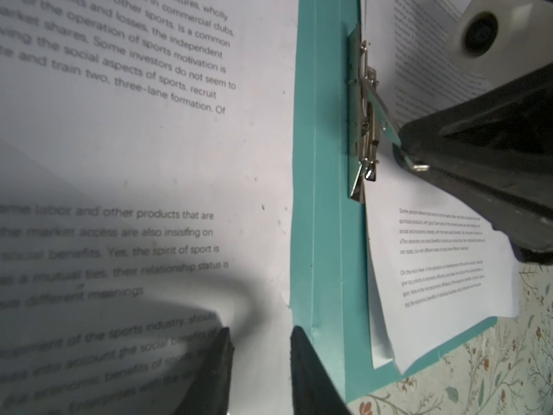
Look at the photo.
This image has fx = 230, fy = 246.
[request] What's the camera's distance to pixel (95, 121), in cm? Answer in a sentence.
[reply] Pixel (95, 121) appears at a camera distance of 7.4 centimeters.
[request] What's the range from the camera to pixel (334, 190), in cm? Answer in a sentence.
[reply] The camera is separated from pixel (334, 190) by 13.4 centimeters.
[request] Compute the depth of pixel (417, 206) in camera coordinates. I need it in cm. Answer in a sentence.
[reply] In camera coordinates, pixel (417, 206) has a depth of 17.7 centimeters.
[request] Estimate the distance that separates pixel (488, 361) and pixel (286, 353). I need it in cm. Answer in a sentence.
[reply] The 3D distance between pixel (488, 361) and pixel (286, 353) comes to 26.2 centimeters.
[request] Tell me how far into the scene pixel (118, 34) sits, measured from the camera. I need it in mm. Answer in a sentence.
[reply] Pixel (118, 34) lies at roughly 79 millimeters from the camera.
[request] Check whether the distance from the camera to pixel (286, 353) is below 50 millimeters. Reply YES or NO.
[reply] NO
